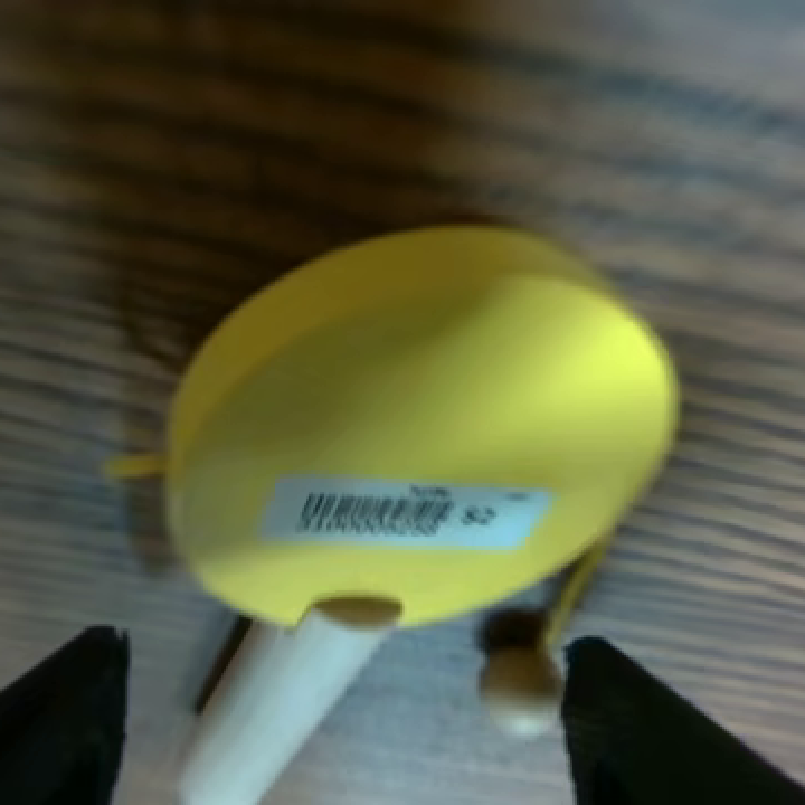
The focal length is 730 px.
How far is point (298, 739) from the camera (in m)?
0.100
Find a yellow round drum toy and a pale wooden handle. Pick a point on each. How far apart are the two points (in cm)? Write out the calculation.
Yellow round drum toy: at (425, 448), depth ≈ 6.5 cm
Pale wooden handle: at (280, 705), depth ≈ 9.3 cm
Offset in the image plane ≈ 3.8 cm
Depth offset = 9.3 - 6.5 = 2.8 cm
Straight-line distance = sqrt(offset in the image plane^2 + depth offset^2) = sqrt(3.8^2 + 2.8^2) = 4.7 cm
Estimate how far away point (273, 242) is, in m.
0.074
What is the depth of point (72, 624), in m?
0.111
